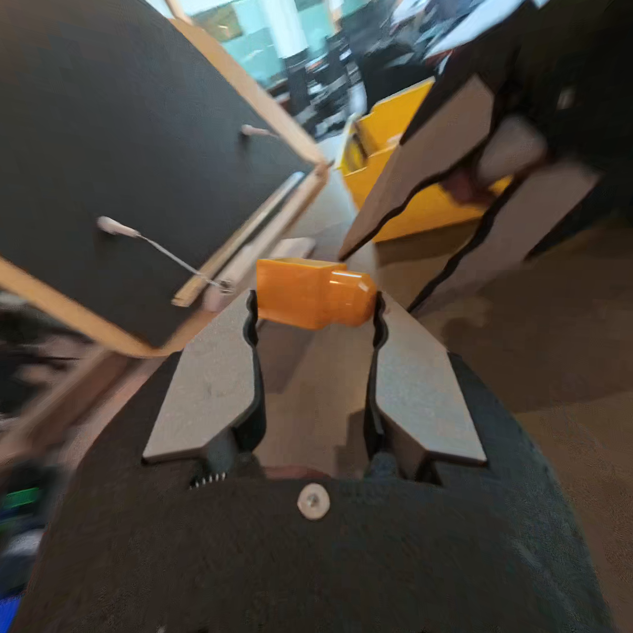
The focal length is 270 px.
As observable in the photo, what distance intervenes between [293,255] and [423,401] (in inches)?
13.44

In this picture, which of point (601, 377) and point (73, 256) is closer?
point (601, 377)

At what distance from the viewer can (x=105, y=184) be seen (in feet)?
0.664

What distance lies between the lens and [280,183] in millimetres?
298

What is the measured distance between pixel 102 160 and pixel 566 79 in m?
0.288

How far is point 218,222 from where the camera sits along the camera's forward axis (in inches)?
9.52

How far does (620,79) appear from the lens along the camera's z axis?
0.349 ft

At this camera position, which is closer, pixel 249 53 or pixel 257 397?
pixel 257 397

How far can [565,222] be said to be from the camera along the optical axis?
0.122 m

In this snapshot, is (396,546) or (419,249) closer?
(396,546)

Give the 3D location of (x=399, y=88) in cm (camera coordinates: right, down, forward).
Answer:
(51.4, -141.7, 165.3)

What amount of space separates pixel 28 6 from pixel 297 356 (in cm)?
36.4

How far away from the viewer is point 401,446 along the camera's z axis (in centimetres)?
6.6

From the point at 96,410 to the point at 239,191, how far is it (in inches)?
12.71

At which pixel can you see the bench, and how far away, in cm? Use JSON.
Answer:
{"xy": [548, 342], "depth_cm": 17.7}

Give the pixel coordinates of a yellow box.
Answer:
[370,181]

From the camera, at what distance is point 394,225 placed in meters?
0.307

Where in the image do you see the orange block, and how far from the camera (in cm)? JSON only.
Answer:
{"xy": [310, 294], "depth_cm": 12.4}

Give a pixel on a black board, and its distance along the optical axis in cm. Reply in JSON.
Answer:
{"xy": [120, 154], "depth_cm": 21.5}

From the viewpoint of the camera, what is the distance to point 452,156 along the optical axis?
0.127 meters

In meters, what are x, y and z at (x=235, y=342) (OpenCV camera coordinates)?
(-0.029, 0.009, 0.095)
